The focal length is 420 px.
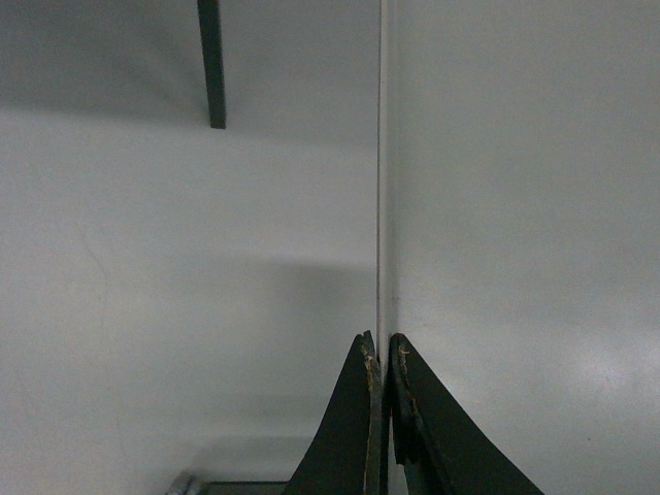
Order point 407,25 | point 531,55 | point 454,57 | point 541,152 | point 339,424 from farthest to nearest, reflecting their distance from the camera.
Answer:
point 541,152, point 531,55, point 454,57, point 407,25, point 339,424

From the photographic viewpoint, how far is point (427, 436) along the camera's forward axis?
69 mm

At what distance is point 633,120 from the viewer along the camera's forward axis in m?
0.402

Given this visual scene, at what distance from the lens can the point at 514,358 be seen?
0.451 metres

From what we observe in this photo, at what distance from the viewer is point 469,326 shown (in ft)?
1.426

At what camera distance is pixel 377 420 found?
2.84 inches

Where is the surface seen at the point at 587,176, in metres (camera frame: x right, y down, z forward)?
(0.304, -0.097, 0.512)

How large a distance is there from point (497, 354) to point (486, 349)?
16 millimetres

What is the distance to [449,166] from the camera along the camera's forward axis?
0.479 metres

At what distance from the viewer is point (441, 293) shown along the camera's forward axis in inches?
18.08

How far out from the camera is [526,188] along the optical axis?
0.507m

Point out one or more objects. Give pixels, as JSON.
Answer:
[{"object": "leg", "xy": [211, 61]}, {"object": "tray", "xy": [517, 205]}]

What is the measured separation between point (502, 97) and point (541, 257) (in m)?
0.290

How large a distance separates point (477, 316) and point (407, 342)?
379mm

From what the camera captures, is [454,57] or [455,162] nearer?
[454,57]

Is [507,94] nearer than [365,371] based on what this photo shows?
No

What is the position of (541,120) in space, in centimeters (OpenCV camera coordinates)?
(17.7, -11.9, 36.5)

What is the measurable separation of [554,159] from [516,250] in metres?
0.112
